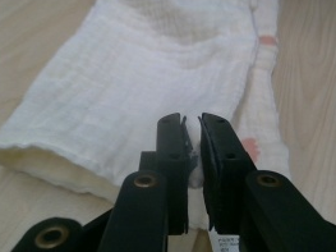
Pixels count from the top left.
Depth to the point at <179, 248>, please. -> 13.4 centimeters
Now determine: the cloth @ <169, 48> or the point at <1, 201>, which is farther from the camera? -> The cloth @ <169, 48>
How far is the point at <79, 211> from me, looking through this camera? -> 13.5 centimeters
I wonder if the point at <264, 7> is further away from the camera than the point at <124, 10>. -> Yes
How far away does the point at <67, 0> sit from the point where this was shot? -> 21.5 centimeters
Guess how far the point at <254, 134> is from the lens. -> 16.9 centimeters
